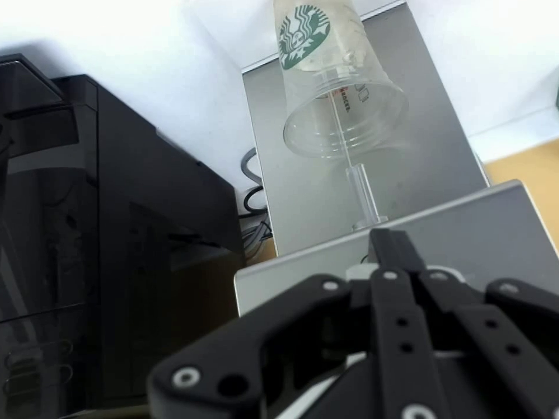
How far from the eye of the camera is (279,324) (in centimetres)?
10.3

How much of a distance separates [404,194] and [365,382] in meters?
0.277

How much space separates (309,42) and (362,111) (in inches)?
3.16

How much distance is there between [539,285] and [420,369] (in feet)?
0.535

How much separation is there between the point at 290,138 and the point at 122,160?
0.206m

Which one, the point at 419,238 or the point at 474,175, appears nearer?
the point at 419,238

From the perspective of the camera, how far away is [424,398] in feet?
0.231

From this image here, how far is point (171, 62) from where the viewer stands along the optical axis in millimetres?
449

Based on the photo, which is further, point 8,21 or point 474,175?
point 8,21

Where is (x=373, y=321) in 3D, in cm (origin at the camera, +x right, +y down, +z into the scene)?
(2.2, 2.6, 9.9)

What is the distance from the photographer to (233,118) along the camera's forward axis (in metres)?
0.547

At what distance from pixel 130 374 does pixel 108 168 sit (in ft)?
0.628

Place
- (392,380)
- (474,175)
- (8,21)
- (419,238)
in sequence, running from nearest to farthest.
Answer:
(392,380)
(419,238)
(474,175)
(8,21)

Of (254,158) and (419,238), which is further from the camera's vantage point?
(254,158)

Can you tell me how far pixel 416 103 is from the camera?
0.366 metres

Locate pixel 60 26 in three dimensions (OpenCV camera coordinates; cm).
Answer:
(-19.1, -16.1, 39.5)

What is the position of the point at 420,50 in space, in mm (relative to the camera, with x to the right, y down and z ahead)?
(127, -144, 381)

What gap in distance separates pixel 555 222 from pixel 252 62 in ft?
1.653

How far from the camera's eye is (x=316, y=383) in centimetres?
11.5

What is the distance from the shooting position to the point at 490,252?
219mm

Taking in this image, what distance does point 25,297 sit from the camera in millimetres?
350

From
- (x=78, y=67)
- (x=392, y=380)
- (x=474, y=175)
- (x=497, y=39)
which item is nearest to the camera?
(x=392, y=380)

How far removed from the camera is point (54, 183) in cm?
39.9
